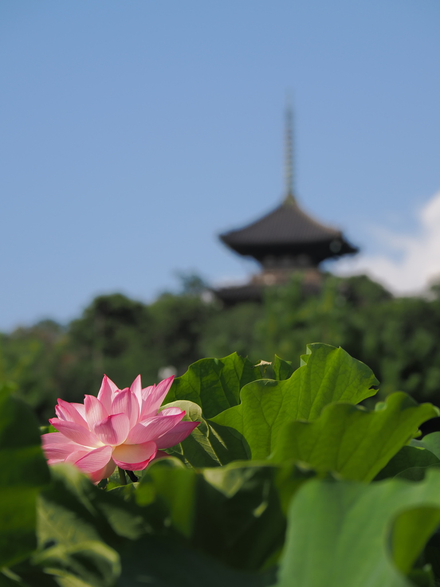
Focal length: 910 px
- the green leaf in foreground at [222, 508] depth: 1.28 meters
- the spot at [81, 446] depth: 1.71 meters
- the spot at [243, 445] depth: 1.67 meters
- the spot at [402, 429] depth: 1.45 meters
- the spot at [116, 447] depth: 1.66 meters
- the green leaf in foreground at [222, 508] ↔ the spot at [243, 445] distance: 0.39 meters
